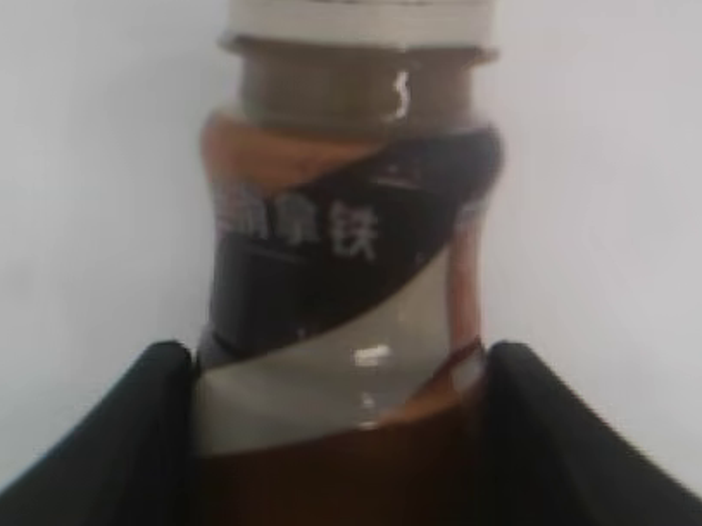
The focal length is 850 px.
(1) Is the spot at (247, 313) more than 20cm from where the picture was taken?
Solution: no
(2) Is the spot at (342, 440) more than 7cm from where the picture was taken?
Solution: yes
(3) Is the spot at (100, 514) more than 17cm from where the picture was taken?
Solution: no
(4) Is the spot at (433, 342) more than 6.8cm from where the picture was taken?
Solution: yes
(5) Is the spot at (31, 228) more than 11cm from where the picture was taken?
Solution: yes
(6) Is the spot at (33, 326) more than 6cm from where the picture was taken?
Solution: yes
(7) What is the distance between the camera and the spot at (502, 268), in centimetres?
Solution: 16.8cm
